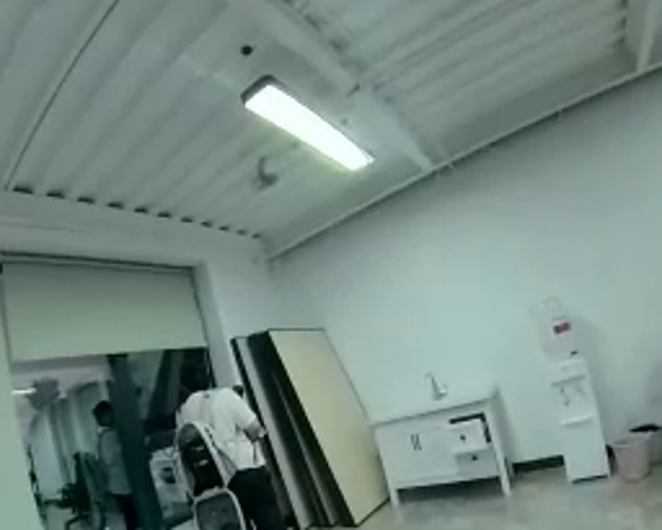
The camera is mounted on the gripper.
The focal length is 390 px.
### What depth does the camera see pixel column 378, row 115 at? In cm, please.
Approximately 265.7 cm.

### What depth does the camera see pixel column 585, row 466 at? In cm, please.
Approximately 237.1 cm.

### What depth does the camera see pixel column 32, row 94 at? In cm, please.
Approximately 167.6 cm.

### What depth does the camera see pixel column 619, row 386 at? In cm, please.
Approximately 271.1 cm.

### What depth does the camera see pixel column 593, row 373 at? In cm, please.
Approximately 283.0 cm.

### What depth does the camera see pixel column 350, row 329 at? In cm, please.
Approximately 400.1 cm.

